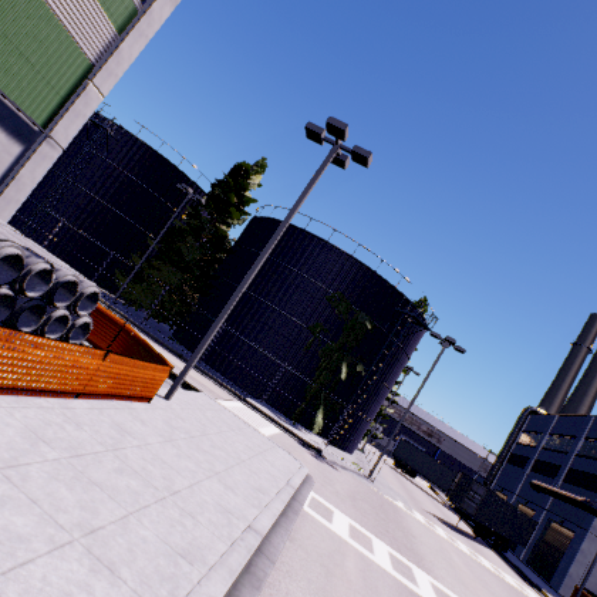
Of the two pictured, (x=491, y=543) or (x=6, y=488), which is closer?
(x=6, y=488)

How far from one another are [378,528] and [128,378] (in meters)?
11.5

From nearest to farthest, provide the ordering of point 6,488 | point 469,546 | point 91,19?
1. point 6,488
2. point 91,19
3. point 469,546

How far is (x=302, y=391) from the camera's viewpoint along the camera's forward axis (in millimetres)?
31890

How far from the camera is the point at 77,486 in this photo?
582 centimetres

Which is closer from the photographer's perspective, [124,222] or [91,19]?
[91,19]

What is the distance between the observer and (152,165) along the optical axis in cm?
3832

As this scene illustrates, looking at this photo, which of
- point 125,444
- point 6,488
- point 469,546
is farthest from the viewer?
point 469,546

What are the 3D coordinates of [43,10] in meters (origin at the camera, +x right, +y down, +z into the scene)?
(-7.76, -8.74, 13.48)

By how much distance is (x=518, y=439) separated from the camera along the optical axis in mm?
59232

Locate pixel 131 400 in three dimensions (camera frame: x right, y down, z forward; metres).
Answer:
(-4.09, 2.47, 11.03)

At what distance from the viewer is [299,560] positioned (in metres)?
9.01

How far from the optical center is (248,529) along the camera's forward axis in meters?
8.00

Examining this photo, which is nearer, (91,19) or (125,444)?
(125,444)

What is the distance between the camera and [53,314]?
12.0 metres

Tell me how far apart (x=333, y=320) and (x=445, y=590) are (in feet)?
65.2

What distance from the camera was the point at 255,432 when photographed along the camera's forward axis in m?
17.7

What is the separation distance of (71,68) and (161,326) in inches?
1056

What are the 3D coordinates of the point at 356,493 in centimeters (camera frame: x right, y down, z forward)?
(257, 884, 2084)

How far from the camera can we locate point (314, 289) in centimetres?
3265

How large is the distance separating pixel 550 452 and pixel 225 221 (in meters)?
41.1

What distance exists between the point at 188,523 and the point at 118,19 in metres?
16.8

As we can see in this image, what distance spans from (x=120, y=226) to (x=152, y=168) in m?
5.70
